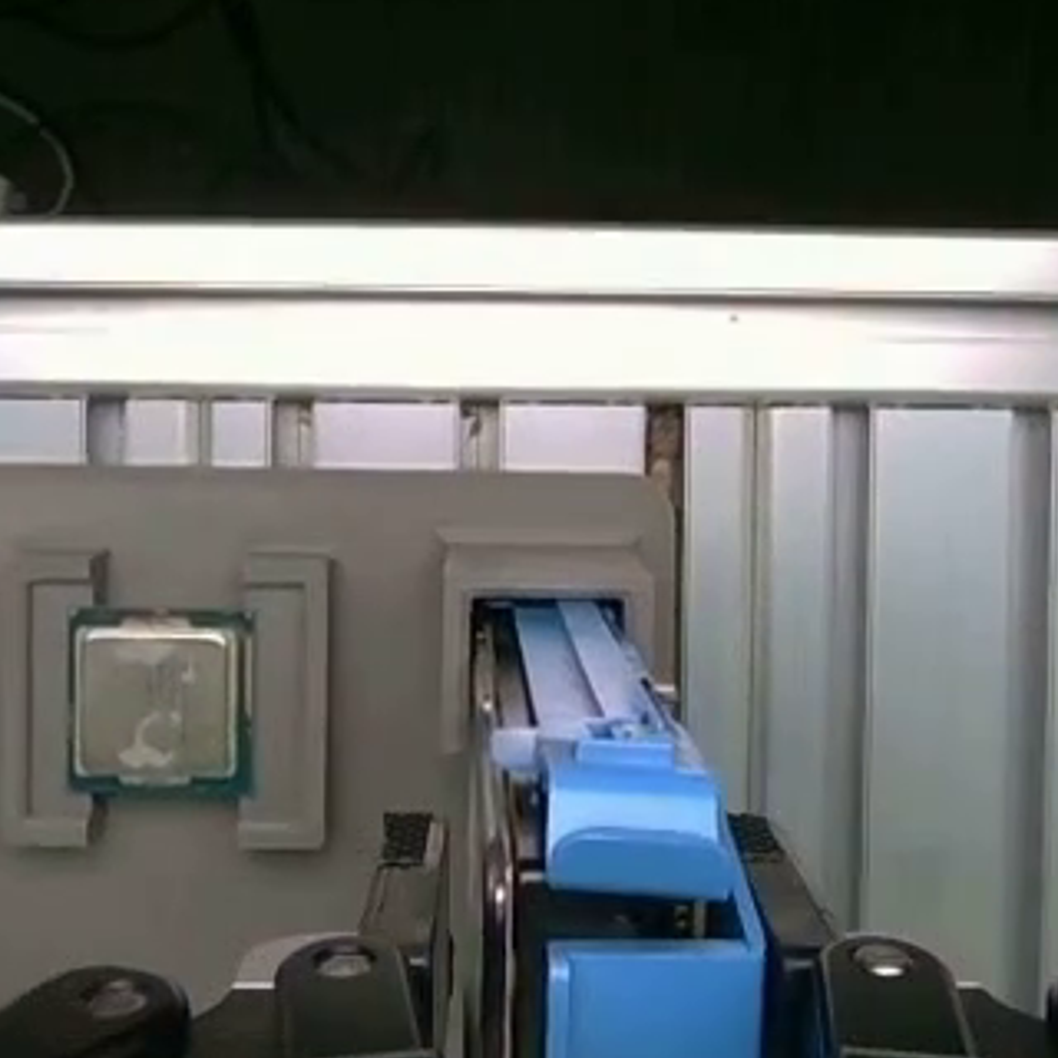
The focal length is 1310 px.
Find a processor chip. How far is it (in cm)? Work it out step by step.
Location: (160, 676)
Endpoints: (160, 613), (160, 791)
Size in pixels = 791 - 613 = 178 px
Physical size: about 3.6 cm
Depth = focal length * physical size / size in pixels = 1310 * 3.6 / 178 = 26.5 cm
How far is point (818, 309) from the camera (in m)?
0.283
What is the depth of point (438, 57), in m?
1.117
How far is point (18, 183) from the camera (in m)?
1.114
